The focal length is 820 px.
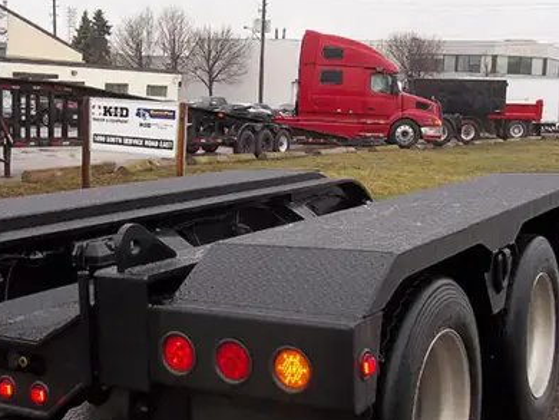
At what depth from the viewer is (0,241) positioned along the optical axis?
337cm

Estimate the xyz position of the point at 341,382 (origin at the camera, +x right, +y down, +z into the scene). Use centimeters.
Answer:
(16, 45, 217)

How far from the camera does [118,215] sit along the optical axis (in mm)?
4036

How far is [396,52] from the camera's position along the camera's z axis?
79202 mm

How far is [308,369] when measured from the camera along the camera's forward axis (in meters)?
2.20

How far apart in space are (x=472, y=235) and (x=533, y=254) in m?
1.01

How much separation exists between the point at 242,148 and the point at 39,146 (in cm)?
809

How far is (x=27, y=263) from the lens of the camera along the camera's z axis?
3.65 m

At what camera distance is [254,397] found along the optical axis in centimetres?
229

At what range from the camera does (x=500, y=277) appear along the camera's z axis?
3.60 meters

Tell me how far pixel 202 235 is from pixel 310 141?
23.0 meters

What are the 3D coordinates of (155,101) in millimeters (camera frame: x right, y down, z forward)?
(-1771, -1556, 11598)

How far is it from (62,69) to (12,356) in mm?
47866

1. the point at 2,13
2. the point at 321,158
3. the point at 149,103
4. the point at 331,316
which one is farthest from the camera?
the point at 2,13

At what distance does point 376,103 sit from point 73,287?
25372 mm

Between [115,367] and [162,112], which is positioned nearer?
[115,367]

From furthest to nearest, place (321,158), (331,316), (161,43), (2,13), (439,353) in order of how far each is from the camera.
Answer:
(161,43) → (2,13) → (321,158) → (439,353) → (331,316)

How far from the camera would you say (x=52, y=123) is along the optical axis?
12.9 meters

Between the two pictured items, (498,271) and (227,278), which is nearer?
(227,278)

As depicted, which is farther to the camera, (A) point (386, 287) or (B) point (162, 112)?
(B) point (162, 112)

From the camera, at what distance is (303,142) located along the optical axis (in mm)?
27967

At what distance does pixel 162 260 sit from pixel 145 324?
40 cm

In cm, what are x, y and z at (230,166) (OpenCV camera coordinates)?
(-111, -97, 1834)
